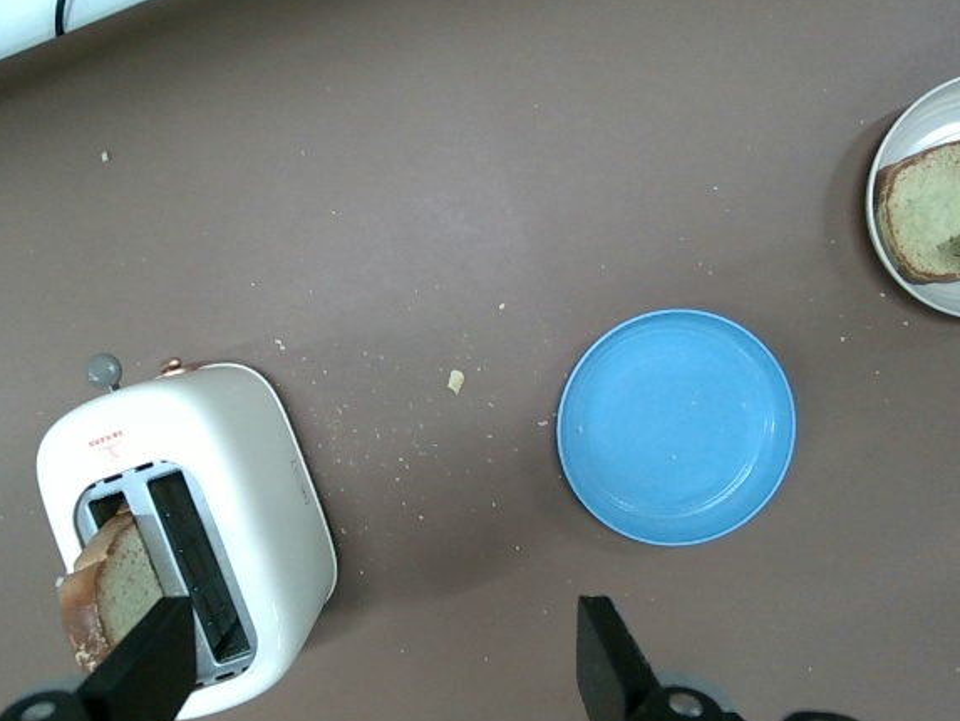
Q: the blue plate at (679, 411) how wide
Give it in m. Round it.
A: Close to 0.20 m.
